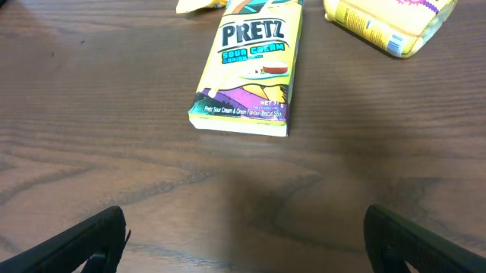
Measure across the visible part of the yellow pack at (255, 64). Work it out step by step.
Real size ≈ 7.2 cm
Edge pixels: (208, 58), (293, 70)
Size in pixels = √((293 − 208)² + (70 − 58)²) = 86 px
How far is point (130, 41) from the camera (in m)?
0.282
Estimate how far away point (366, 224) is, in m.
0.094
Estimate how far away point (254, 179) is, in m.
0.186
